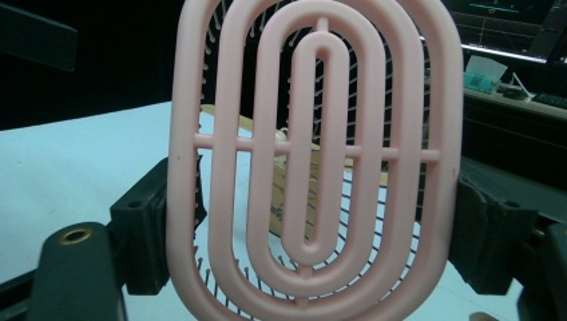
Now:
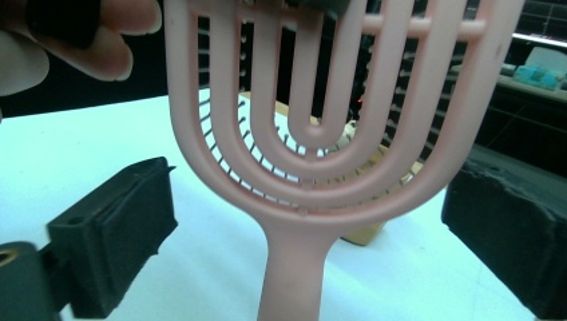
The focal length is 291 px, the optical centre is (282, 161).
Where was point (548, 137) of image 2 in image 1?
[493, 135]
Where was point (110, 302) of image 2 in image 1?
on the gripper
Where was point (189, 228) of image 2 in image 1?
hidden
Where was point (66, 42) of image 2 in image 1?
out of view
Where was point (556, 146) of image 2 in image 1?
[500, 143]
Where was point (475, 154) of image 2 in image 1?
hidden
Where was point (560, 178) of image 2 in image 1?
[506, 172]
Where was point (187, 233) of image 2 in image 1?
hidden
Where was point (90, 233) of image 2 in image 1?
on the gripper
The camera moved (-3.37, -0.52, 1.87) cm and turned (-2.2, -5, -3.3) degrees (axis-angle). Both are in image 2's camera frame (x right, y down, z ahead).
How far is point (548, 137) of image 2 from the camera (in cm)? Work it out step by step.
Match in image 1: (493, 135)
Lens distortion: small
Without the rotation = (493, 135) rotated by (2.2, 5, 3.3) degrees = (537, 135)
Shift in x = 537 - 548 = -11 px
Pixels from centre = 537 - 282 = 255 px
Depth = (focal length · move right - pixels from centre · move ahead) / shift = (291 · (-3.37) - 255 · 1.87) / (-11) = (-980.67 - 476.85) / (-11) = -1457.52 / (-11) = 132.5 cm
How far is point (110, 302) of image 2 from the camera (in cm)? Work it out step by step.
Match in image 1: it moves with the camera, so can't triangulate
Estimated depth ≈ 6.4 cm
